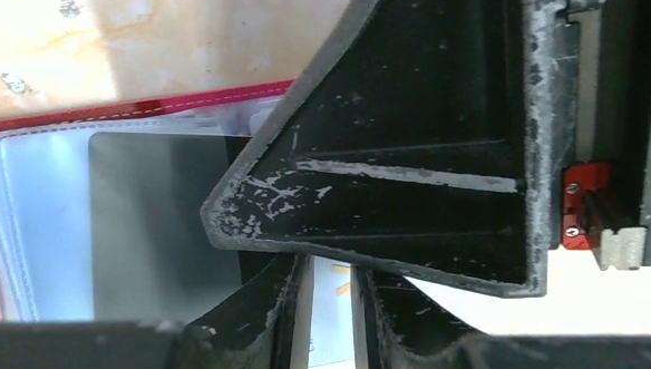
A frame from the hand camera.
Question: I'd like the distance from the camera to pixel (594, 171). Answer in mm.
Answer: 86mm

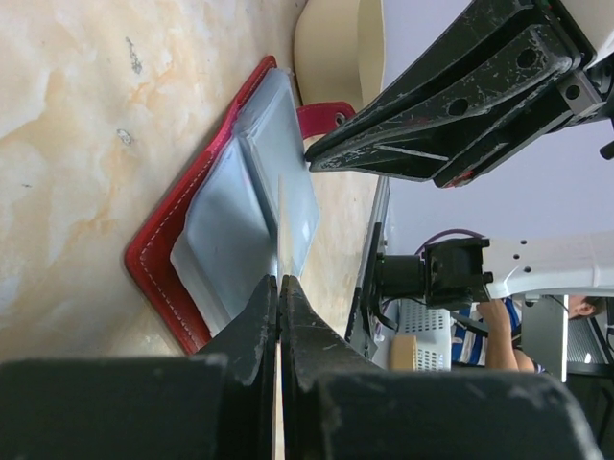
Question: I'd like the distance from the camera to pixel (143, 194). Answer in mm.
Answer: 126mm

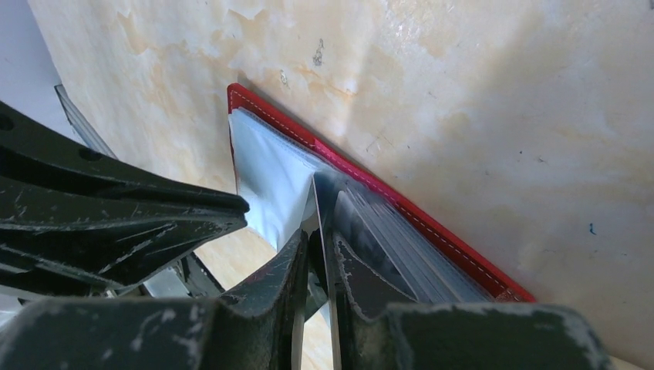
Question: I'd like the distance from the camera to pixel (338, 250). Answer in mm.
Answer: 113mm

